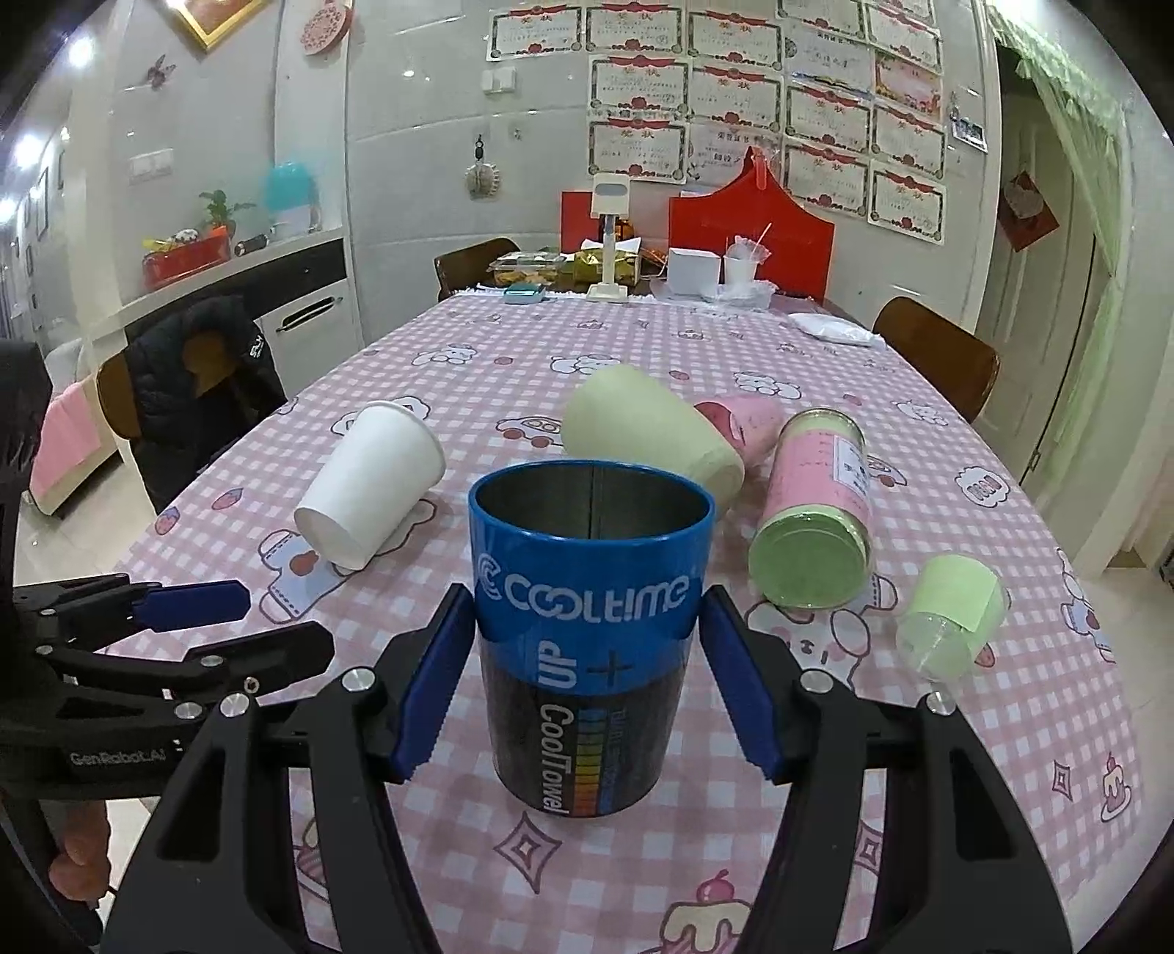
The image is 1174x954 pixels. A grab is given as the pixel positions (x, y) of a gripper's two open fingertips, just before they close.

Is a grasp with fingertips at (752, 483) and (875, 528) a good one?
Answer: Yes

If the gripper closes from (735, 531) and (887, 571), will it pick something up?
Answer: No

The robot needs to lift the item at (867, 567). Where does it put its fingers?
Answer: [[754, 474], [872, 512]]

